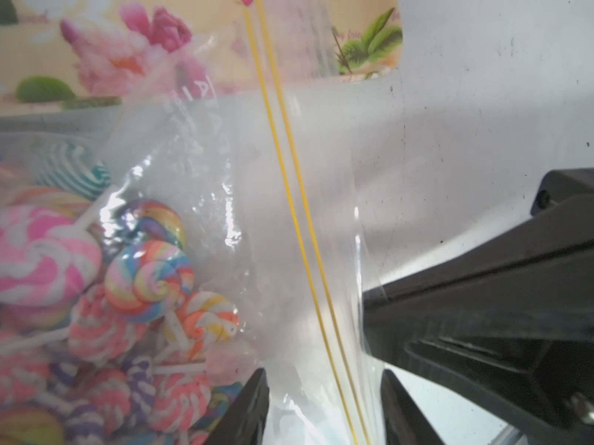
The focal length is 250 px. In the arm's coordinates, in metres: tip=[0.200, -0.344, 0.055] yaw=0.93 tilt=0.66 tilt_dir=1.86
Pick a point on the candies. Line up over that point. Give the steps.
Candies: pixel (30, 258)
Going straight down, the gripper lands at: (272, 337)
Gap right in the image ≈ -0.085 m
Gap up in the image ≈ 0.042 m
Image right, in the arm's axes = (cos(yaw), sin(yaw)) = (cos(0.93), sin(0.93)) = (0.598, 0.802)
Image up, in the arm's axes = (-sin(yaw), cos(yaw)) = (-0.802, 0.598)
Move = gap right × image right + gap up × image up = -0.085 × (0.598, 0.802) + 0.042 × (-0.802, 0.598) = (-0.085, -0.043) m
New position = tip + move = (0.200, -0.344) + (-0.085, -0.043) = (0.115, -0.387) m
Length of the move = √((-0.085)² + (-0.043)²) = 0.095 m
Already lined up (within 0.02 m)? 0.095 ≥ 0.02, so no
